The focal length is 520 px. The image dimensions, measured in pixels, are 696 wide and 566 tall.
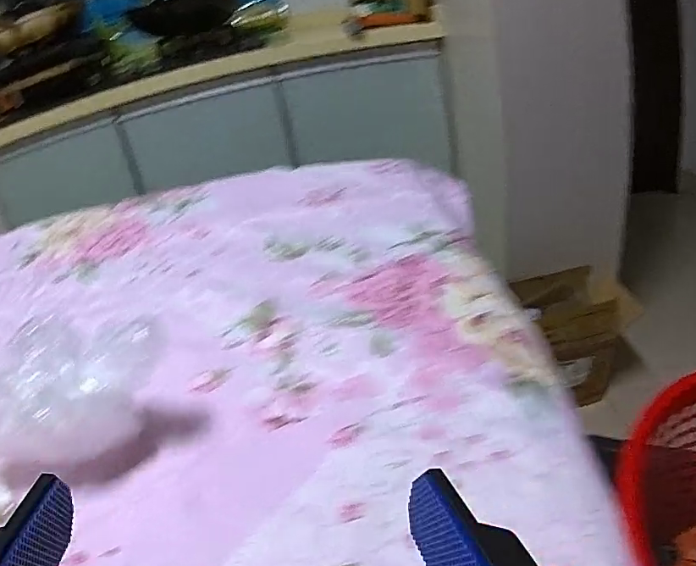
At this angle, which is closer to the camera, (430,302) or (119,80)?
(430,302)

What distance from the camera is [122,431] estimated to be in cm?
23.0

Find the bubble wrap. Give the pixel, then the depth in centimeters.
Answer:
(69, 402), 21.5 centimeters

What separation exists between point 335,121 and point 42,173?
690 millimetres

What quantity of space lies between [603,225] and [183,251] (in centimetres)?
96.9

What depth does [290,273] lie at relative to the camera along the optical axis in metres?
0.370

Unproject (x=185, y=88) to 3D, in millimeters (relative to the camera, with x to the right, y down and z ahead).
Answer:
(-336, -435, 1050)

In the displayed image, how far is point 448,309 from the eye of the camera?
31.3cm

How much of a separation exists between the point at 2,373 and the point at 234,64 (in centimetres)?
97.8

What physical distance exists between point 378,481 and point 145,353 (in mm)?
125

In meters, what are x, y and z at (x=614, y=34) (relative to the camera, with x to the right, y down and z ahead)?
(0.549, -0.497, 0.855)

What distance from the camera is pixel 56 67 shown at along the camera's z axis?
106.6 centimetres

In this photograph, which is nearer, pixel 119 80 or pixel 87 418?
pixel 87 418

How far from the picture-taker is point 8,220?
1.091m

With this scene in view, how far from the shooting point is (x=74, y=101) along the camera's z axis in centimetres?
102.6

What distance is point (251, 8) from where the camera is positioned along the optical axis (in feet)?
4.786

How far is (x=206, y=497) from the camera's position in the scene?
217mm
